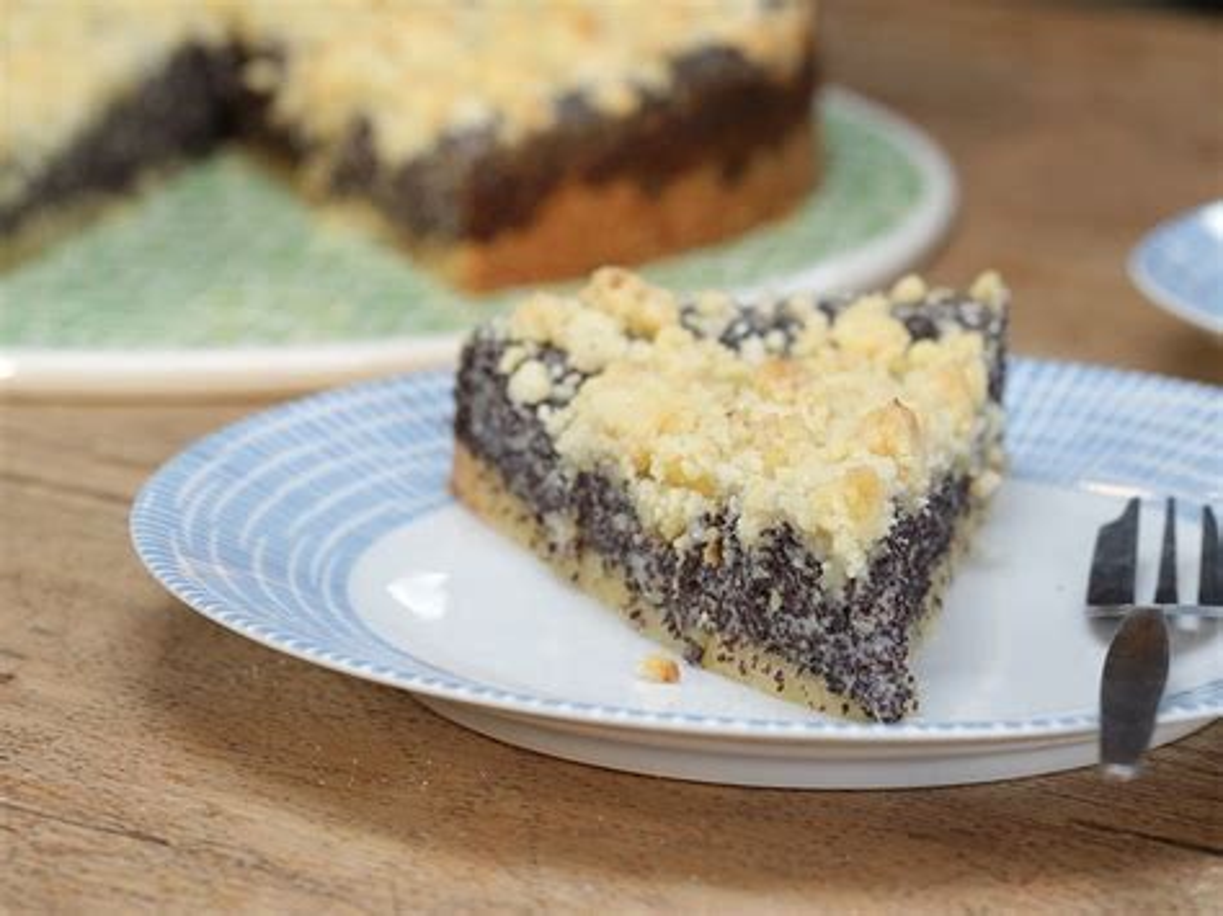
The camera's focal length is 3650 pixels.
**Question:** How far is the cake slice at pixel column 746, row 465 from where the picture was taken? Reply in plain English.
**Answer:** About 0.626 m.

